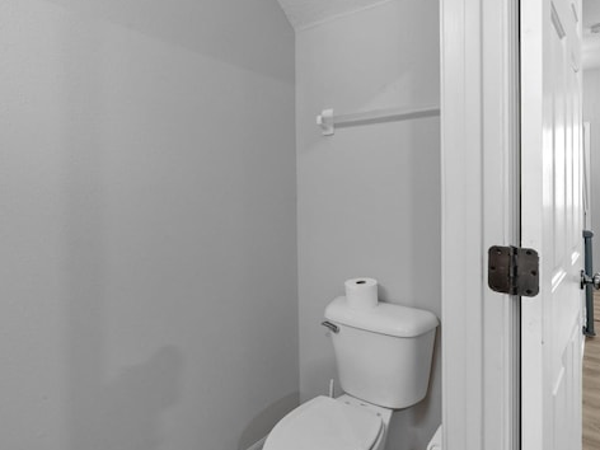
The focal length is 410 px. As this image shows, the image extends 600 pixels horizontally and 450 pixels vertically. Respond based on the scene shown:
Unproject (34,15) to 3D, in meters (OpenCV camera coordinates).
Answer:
(-0.72, -0.57, 1.14)

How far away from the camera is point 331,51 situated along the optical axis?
1787 mm

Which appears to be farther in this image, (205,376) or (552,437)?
(205,376)

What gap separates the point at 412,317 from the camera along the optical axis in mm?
1542

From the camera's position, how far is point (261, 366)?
1855 millimetres

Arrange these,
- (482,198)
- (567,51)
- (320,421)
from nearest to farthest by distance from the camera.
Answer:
(482,198), (567,51), (320,421)

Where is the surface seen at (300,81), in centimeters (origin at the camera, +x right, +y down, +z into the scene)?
(1, -68, 191)

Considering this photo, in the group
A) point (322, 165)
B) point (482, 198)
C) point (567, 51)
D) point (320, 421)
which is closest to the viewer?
point (482, 198)

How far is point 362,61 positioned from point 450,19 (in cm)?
102

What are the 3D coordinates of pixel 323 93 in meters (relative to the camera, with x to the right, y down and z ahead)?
(0.11, -0.60, 1.83)

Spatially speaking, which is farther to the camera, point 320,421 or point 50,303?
point 320,421

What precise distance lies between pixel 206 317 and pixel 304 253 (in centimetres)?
56

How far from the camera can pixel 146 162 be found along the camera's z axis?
1406 mm

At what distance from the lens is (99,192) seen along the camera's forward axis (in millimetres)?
1300

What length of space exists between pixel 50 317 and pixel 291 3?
1512 mm

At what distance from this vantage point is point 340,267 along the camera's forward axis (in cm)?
185

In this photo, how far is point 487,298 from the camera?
0.74m

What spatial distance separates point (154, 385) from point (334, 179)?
3.43 ft

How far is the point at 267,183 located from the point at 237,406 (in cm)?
93

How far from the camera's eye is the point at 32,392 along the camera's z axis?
121 cm

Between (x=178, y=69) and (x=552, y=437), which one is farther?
(x=178, y=69)

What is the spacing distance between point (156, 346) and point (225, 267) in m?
0.37

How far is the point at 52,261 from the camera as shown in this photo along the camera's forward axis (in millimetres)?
1217
